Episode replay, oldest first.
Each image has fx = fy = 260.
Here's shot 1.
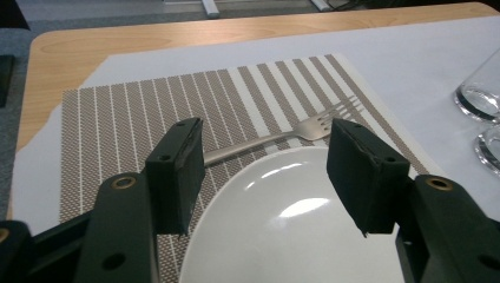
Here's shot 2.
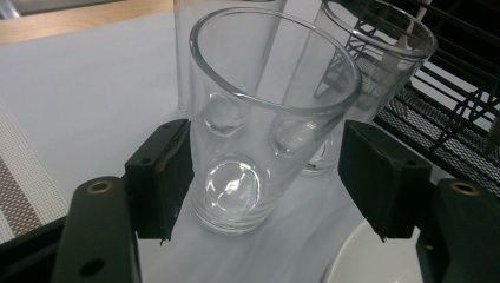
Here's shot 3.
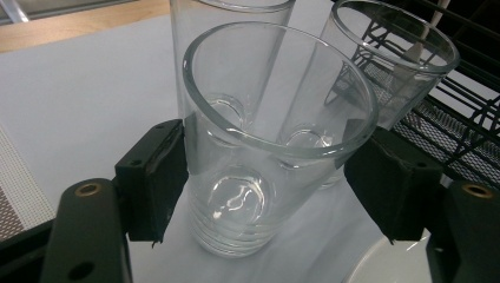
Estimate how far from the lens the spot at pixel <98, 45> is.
~240 mm.
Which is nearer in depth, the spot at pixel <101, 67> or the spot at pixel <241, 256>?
The spot at pixel <241, 256>.
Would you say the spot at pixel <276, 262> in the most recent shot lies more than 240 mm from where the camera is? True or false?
False.
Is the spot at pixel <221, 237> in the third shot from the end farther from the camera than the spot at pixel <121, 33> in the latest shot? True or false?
False.
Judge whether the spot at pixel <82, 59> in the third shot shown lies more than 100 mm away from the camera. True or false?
True.
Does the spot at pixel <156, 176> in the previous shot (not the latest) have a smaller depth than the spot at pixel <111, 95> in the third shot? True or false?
True.
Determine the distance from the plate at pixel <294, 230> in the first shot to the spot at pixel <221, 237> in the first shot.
~52 mm.
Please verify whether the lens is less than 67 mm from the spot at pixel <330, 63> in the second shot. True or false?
False.
